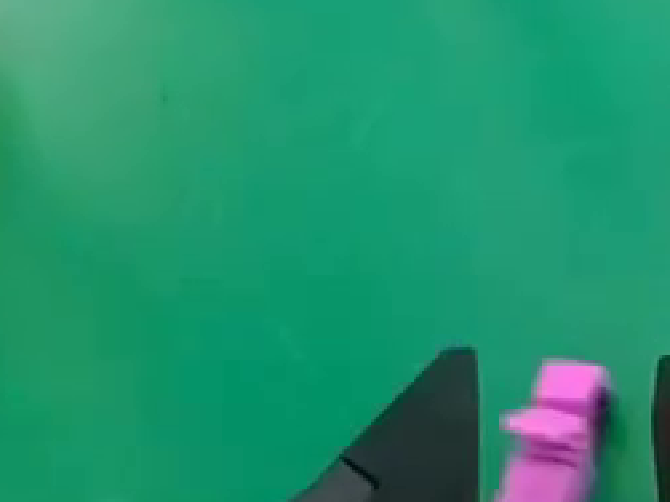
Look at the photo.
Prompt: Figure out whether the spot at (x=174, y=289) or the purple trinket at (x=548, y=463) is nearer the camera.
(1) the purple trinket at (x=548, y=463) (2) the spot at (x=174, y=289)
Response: 1

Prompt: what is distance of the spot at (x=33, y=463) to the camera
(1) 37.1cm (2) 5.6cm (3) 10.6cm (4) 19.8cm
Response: 4

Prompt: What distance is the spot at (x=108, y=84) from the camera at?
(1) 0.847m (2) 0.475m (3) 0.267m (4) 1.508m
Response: 3

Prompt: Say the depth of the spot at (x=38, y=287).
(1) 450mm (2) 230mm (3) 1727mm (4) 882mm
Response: 2

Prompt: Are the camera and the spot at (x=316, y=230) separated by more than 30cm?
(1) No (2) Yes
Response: 1

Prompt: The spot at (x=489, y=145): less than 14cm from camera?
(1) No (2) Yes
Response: 1

